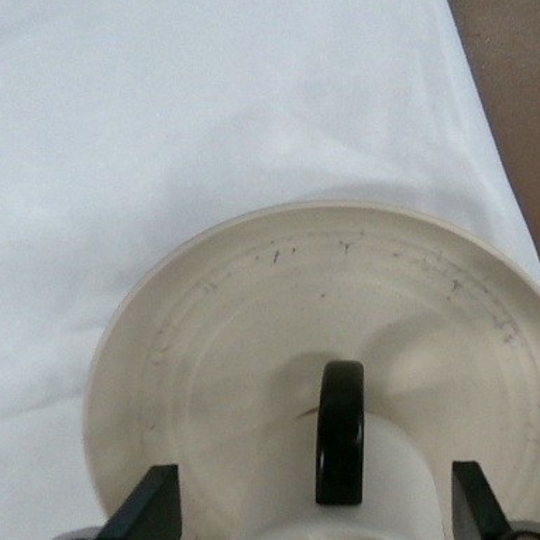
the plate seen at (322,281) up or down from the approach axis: up
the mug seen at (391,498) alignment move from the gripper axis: right by 1.1 inches, down by 1.3 inches
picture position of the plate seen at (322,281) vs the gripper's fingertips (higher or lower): higher
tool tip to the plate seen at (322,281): 4.1 inches
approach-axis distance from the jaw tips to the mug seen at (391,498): 1.9 inches
